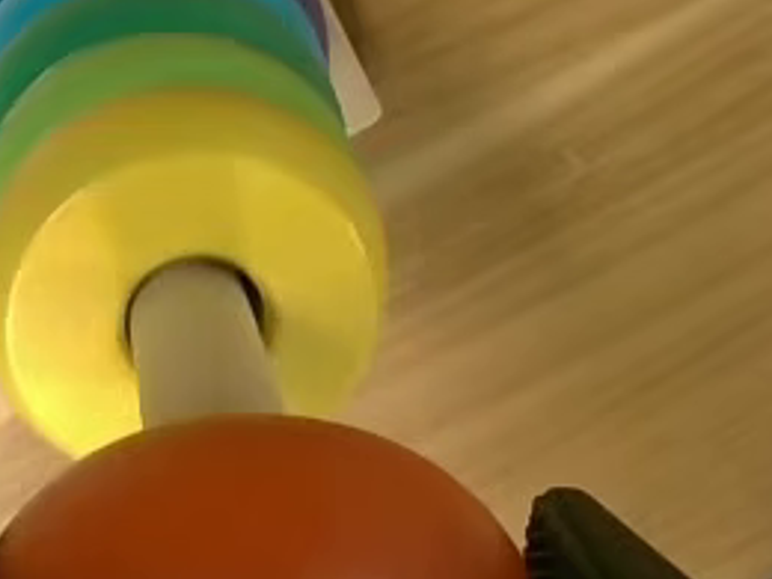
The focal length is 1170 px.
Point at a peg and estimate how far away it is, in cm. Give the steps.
Position in the image: (203, 351)
Endpoints: (132, 357), (263, 330)
Size in the image = √((263 - 132)² + (357 - 330)²) = 134 px
True size ≈ 1.4 cm
Distance from the camera = focal length × true size / size in the image = 1170 × 1.4 / 134 = 12.2 cm
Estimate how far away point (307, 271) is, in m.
0.133
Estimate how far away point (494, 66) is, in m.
0.280
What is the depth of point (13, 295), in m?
0.128
